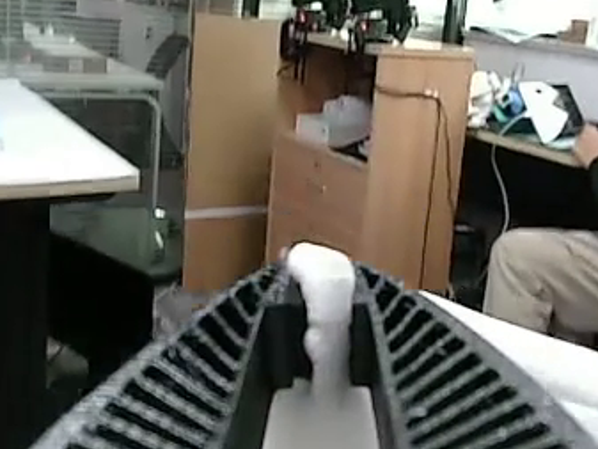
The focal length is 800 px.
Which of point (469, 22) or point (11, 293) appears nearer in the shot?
point (11, 293)

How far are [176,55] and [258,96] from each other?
1.026ft

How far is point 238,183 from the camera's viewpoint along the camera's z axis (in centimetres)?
231.6

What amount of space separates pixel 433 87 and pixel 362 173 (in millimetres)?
268

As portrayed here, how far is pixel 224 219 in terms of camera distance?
2.328m

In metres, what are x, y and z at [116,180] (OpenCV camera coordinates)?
(-0.292, -0.072, 1.316)

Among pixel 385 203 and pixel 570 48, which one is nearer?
pixel 385 203

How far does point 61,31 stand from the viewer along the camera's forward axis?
223.1 centimetres

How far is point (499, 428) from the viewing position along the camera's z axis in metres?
0.091

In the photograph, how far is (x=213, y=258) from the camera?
2.353 metres

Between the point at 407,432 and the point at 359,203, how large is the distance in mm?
1866

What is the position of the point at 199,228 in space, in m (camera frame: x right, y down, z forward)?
(-0.278, 0.008, 2.306)

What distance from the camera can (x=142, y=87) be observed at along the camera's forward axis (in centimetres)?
234.5

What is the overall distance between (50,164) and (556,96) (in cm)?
140.8

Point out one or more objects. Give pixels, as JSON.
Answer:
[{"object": "wooden cabinet", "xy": [368, 149]}]

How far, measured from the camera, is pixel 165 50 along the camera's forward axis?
7.783ft

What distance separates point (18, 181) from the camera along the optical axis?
1250mm

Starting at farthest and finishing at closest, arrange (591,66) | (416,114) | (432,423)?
(591,66) → (416,114) → (432,423)
